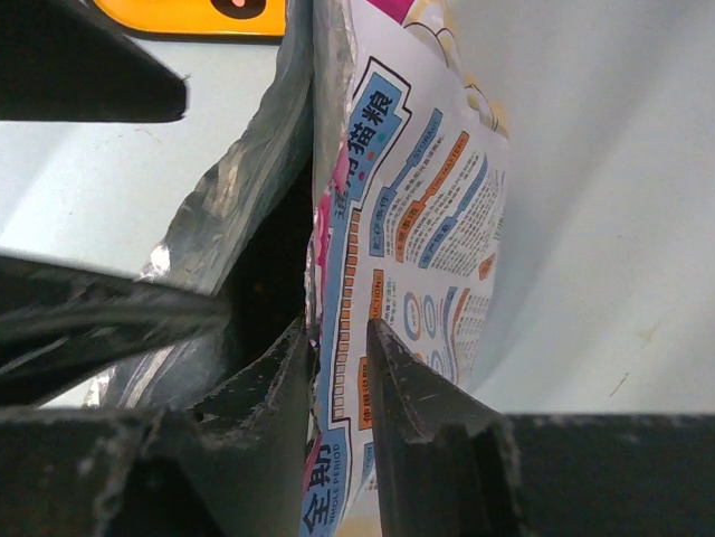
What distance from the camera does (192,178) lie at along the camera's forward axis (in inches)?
17.67

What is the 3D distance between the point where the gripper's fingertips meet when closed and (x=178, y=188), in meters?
0.356

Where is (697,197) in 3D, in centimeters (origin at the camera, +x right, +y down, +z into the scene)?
(28.1, -5.9, 40.4)

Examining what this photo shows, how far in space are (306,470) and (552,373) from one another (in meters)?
0.341

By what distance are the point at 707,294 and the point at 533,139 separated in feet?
0.630

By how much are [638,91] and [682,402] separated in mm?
262

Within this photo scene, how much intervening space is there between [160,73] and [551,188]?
0.364 metres

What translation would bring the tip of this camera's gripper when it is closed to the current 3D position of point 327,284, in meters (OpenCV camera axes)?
(-0.002, -0.014, -0.014)

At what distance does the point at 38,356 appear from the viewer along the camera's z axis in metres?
0.078

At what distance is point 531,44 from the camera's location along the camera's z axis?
1.364 feet

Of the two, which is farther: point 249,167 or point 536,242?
point 536,242

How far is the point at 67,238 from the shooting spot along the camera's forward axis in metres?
0.464

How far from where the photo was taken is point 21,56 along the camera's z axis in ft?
0.349

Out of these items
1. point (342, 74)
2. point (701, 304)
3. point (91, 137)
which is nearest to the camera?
point (342, 74)

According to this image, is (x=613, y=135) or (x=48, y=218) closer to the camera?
(x=613, y=135)

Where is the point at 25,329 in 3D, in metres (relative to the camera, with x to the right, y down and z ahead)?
(-0.050, 0.009, 0.070)

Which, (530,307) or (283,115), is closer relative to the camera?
(283,115)

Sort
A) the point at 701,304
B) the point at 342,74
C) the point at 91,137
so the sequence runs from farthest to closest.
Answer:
1. the point at 91,137
2. the point at 701,304
3. the point at 342,74

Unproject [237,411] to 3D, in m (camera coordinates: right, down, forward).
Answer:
(-0.020, 0.024, 0.079)

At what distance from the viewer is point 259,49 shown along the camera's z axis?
441 mm

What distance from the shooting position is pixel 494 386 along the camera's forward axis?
425mm

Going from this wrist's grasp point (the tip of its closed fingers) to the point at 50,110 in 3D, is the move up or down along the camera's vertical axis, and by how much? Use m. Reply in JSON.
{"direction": "up", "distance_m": 0.059}

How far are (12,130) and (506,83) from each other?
479 millimetres

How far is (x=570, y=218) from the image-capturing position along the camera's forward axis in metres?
0.415

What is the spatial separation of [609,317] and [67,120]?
16.40 inches

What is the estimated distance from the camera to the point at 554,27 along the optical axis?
0.414 metres

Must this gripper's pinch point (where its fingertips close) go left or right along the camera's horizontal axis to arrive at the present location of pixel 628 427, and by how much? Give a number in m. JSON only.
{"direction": "right", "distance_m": 0.025}
